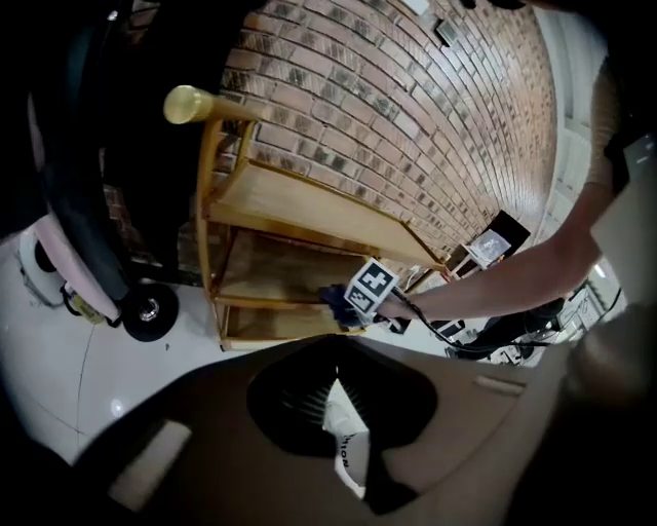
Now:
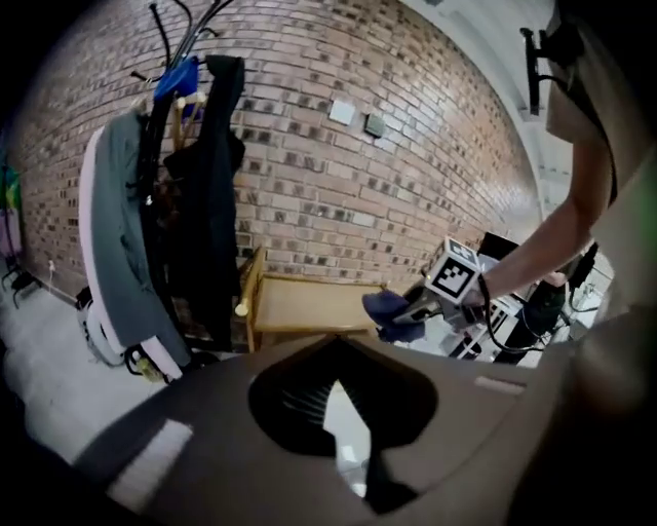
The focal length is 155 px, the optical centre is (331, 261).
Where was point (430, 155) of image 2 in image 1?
[488, 97]
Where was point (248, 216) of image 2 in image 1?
[248, 68]
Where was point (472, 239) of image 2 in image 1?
[489, 211]
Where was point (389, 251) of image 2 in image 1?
[420, 182]
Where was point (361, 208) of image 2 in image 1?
[409, 109]
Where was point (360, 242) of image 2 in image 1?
[394, 155]
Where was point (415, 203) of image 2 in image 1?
[461, 138]
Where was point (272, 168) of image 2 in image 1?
[306, 18]
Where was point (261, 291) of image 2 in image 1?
[238, 173]
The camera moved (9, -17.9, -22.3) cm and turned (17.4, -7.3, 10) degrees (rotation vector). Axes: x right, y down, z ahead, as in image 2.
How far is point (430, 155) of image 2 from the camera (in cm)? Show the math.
Same point in image 1: (488, 97)
Lens distortion: too large to triangulate
Depth by eye ~ 65.1 cm
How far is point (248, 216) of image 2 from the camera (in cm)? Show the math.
Same point in image 1: (248, 68)
Lens distortion: too large to triangulate
Depth by eye ~ 58.7 cm
